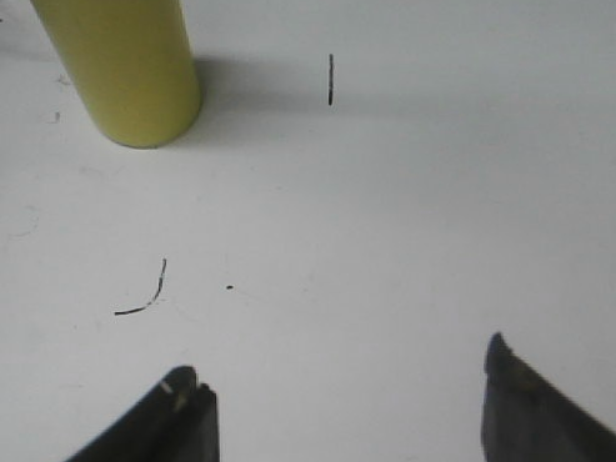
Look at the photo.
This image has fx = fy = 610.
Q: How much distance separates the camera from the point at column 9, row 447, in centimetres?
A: 28.0 cm
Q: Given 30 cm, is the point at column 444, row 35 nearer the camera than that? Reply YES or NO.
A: NO
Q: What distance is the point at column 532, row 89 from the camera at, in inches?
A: 14.8 in
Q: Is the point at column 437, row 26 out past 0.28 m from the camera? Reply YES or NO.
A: YES
